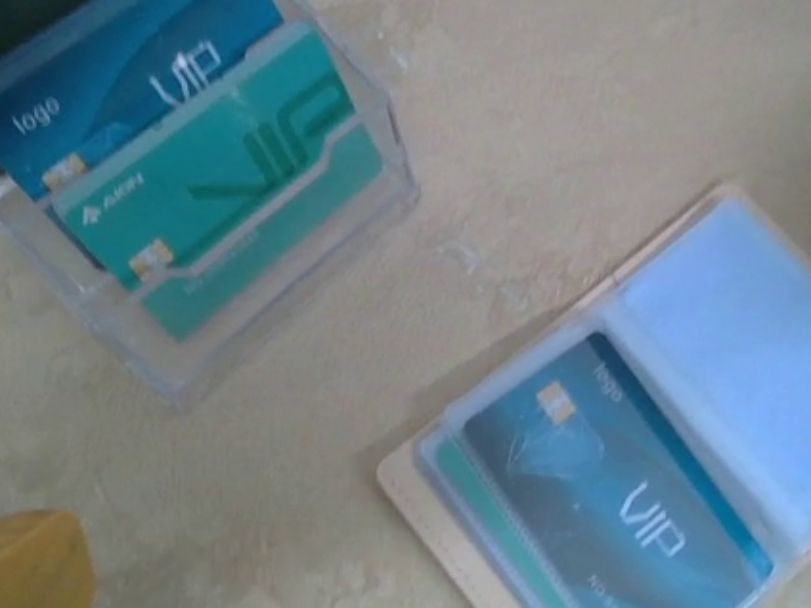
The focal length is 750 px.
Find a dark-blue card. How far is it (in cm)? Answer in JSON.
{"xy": [616, 482], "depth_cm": 21.8}
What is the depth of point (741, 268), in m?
0.254
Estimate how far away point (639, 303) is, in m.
0.246
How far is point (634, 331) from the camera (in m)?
0.240
